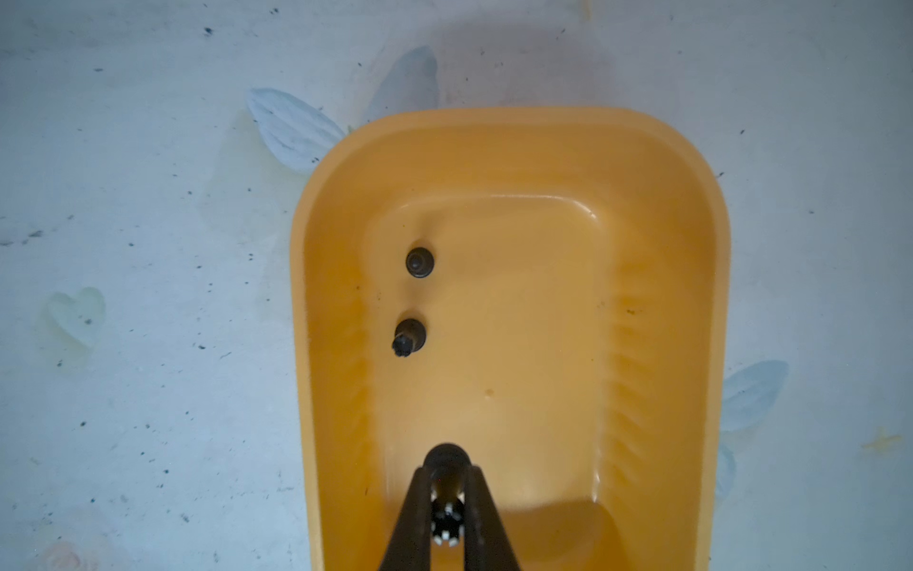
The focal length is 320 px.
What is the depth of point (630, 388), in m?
0.171
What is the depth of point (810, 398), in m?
0.193
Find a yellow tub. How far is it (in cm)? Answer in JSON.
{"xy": [667, 296], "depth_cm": 14.3}
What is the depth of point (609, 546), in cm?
18.7
